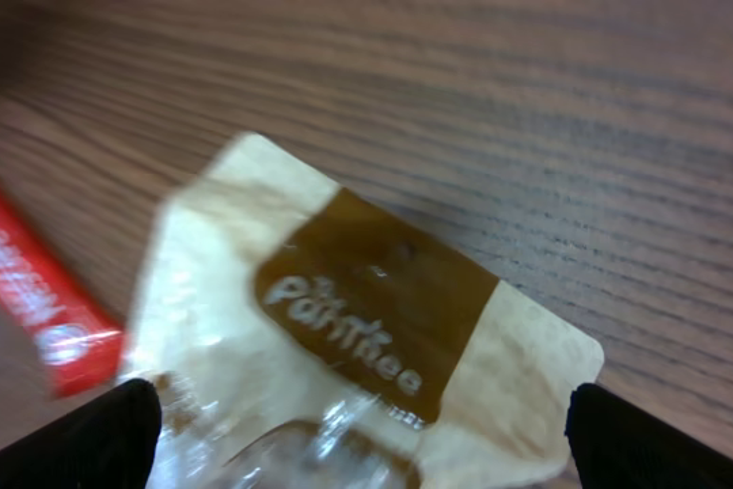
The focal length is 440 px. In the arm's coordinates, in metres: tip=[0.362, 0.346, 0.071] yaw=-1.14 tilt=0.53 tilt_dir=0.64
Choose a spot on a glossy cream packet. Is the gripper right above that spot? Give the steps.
Glossy cream packet: pixel (407, 333)
Where the gripper would land: (384, 365)
Error right in the picture ≈ 0.007 m
Error up in the picture ≈ 0.010 m
Picture right, in the arm's axes = (cos(yaw), sin(yaw)) = (cos(-1.14), sin(-1.14)) = (0.418, -0.909)
Picture up, in the arm's axes = (-sin(yaw), cos(yaw)) = (0.909, 0.418)
Move = error right · picture right + error up · picture up = 0.007 · (0.418, -0.909) + 0.010 · (0.909, 0.418) = (0.012, -0.002) m
Target = tip + move = (0.362, 0.346) + (0.012, -0.002) = (0.374, 0.344) m
Distance to move = √(0.012² + (-0.002)²) = 0.012 m
Lined up (within 0.02 m)? 0.012 < 0.02, so yes
